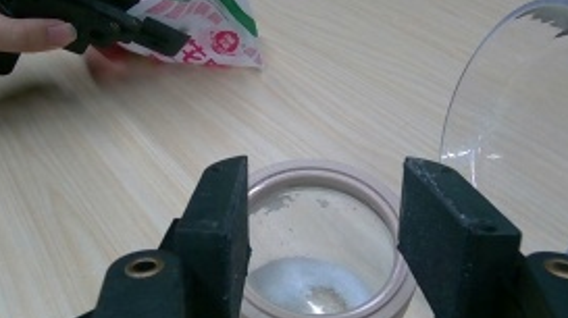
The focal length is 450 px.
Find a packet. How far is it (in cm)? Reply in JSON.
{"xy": [196, 1], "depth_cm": 33.9}
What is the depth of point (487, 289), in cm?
7.3
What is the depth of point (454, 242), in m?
0.075
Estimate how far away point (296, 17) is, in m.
0.462
